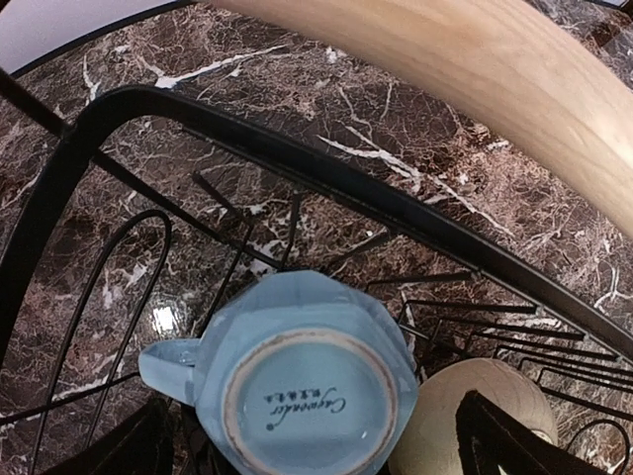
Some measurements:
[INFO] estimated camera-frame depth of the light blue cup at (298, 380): 8 centimeters
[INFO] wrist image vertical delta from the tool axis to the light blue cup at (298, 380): 2 centimeters up
